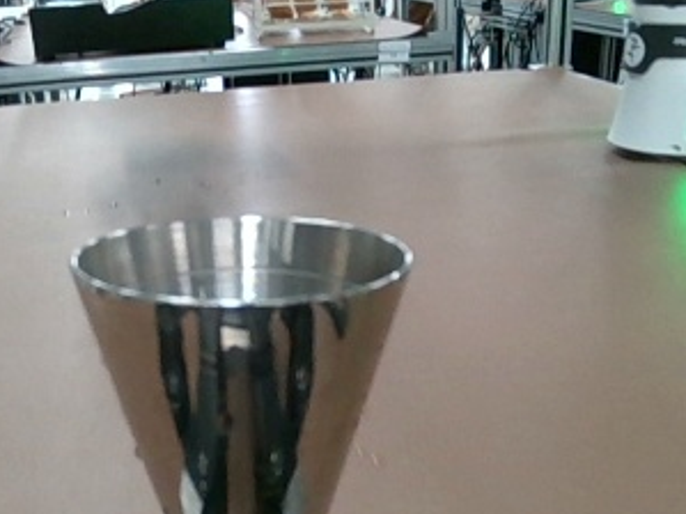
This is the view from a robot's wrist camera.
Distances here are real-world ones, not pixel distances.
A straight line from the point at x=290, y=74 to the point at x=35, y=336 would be 171.3 centimetres long.
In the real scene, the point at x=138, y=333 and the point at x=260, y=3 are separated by 245.4 centimetres, point to point.
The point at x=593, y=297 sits 65.8 centimetres from the camera.
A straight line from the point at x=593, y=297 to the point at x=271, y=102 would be 89.0 centimetres long.
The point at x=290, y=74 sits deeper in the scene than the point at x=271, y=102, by 80.0 centimetres.
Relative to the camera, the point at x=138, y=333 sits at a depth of 10.4 centimetres.
